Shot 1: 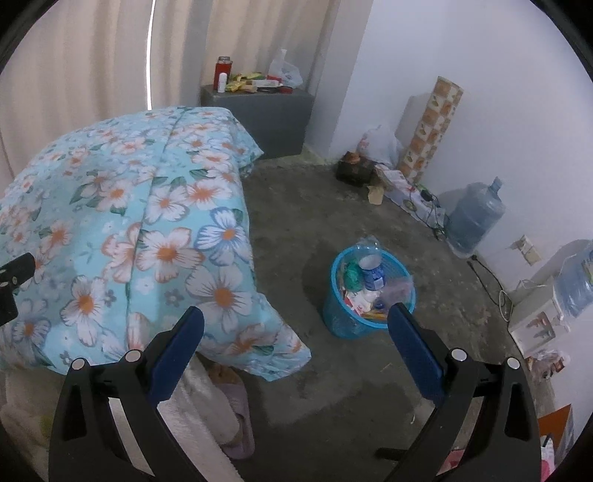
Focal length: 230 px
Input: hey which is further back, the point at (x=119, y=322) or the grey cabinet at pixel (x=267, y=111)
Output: The grey cabinet at pixel (x=267, y=111)
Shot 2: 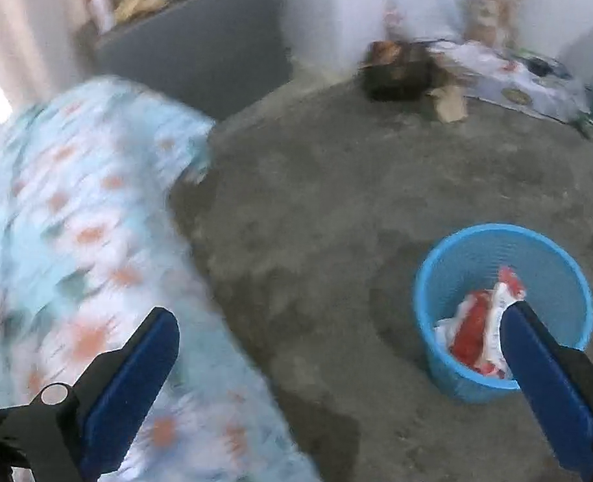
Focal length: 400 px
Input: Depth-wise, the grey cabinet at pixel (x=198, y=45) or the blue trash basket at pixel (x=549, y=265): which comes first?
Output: The blue trash basket
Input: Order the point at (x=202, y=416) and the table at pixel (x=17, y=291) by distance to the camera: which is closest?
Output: The point at (x=202, y=416)
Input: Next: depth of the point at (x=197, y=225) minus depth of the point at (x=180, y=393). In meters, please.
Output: Around 0.744 metres
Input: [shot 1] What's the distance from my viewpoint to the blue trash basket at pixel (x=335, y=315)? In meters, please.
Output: Around 0.599 metres
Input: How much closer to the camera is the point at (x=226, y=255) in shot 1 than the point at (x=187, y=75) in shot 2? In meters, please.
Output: 0.792 metres
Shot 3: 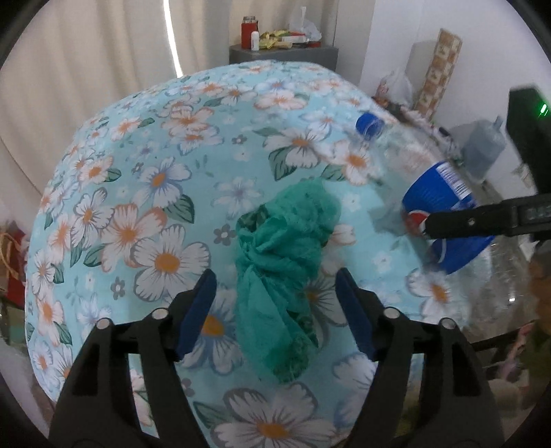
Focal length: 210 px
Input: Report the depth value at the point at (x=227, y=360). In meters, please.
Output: Around 0.115 metres
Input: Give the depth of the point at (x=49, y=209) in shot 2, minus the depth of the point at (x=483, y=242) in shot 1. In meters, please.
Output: -0.778 metres
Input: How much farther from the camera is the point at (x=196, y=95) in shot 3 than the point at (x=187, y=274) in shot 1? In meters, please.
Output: 0.097 metres
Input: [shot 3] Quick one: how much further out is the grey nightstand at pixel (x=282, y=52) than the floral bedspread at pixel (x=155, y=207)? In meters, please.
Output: Around 0.592 metres
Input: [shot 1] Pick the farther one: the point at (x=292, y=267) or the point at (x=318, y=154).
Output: The point at (x=318, y=154)
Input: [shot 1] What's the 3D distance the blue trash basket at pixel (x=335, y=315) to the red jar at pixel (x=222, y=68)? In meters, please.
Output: Around 1.213 metres
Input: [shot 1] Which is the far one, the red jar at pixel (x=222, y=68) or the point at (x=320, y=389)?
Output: The red jar at pixel (x=222, y=68)
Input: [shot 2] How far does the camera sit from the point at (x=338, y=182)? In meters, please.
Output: Around 0.957 metres
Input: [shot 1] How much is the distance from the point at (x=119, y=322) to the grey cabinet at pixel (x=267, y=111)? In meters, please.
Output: Around 1.152 metres
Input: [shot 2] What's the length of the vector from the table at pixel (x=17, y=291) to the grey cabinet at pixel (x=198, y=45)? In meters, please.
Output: Around 0.920 metres
